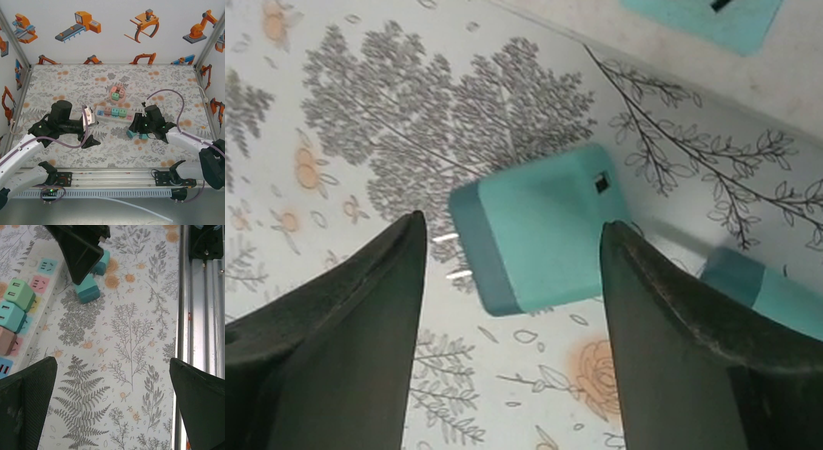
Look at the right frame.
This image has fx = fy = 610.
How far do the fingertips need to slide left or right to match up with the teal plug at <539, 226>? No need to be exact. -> right: 7 mm
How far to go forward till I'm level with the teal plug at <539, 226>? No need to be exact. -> 11 mm
